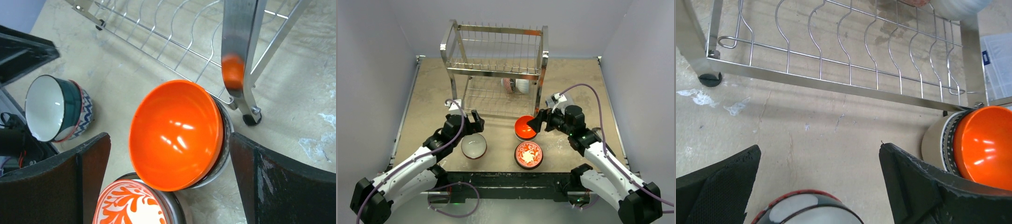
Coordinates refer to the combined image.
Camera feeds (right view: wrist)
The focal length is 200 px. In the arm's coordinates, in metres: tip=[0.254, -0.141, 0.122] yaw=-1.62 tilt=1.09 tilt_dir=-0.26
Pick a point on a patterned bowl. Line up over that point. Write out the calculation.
Patterned bowl: pixel (941, 142)
Spot straight below the gripper: (793, 152)
Error right in the picture ≈ 0.183 m
Error up in the picture ≈ 0.013 m
Picture right, in the arm's axes = (cos(yaw), sin(yaw)) = (cos(-1.62), sin(-1.62)) = (-0.049, -0.999)
Picture up, in the arm's axes = (-sin(yaw), cos(yaw)) = (0.999, -0.049)
Move = error right * picture right + error up * picture up = 0.183 * (-0.049, -0.999) + 0.013 * (0.999, -0.049) = (0.004, -0.183) m
New position = tip + move = (0.254, -0.141) + (0.004, -0.183) = (0.258, -0.324) m
Distance to move = sqrt(0.004^2 + (-0.183)^2) = 0.183 m
Already lined up (within 0.02 m)? 0.183 >= 0.02, so no
